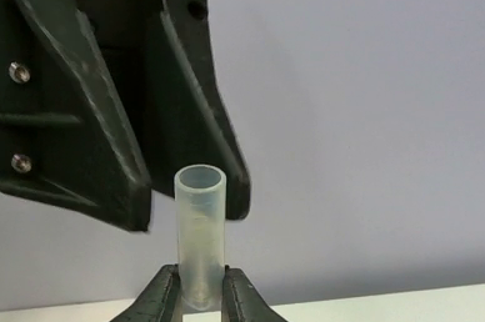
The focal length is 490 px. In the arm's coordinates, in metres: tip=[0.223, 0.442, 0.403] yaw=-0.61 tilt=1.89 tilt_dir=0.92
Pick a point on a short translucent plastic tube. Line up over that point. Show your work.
Short translucent plastic tube: pixel (200, 185)
Where the gripper would land: below the image
Gap right in the image ≈ 0.005 m
Gap up in the image ≈ -0.006 m, after correcting for the viewing angle (in raw pixels, the point is above the landing spot)
Image right, in the arm's axes = (cos(yaw), sin(yaw)) = (cos(-0.61), sin(-0.61)) = (0.820, -0.573)
Image up, in the arm's axes = (-sin(yaw), cos(yaw)) = (0.573, 0.820)
Move = gap right · image right + gap up · image up = 0.005 · (0.820, -0.573) + (-0.006) · (0.573, 0.820) = (0.001, -0.008) m
New position = tip + move = (0.223, 0.442) + (0.001, -0.008) = (0.224, 0.434) m
Distance to move = √(0.001² + (-0.008)²) = 0.008 m
Lined up before moving (within 0.02 m)? 0.008 < 0.02, so yes
